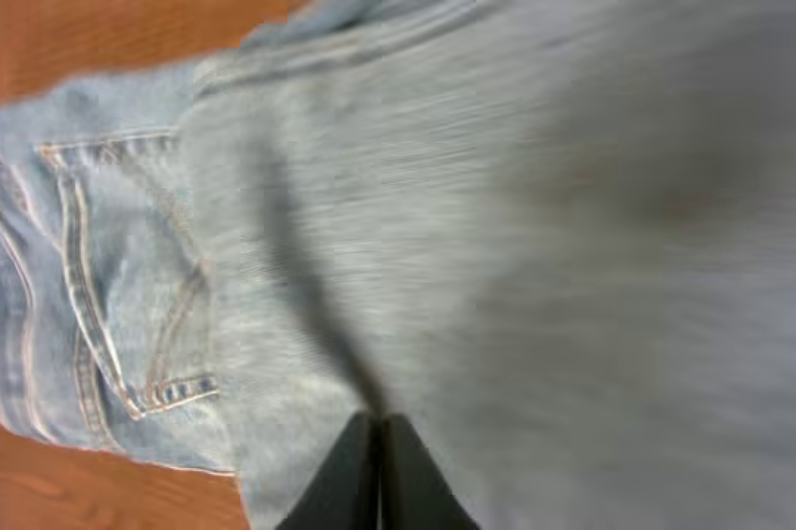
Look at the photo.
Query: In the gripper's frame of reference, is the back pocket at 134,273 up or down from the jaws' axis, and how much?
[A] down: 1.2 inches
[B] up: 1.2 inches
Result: [A]
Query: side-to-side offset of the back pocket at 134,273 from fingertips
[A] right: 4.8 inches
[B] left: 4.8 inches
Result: [B]
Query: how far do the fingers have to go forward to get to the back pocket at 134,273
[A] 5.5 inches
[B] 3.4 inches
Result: [A]
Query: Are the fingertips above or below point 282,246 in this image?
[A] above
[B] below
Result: [B]
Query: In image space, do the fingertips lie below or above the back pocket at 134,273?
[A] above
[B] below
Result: [B]
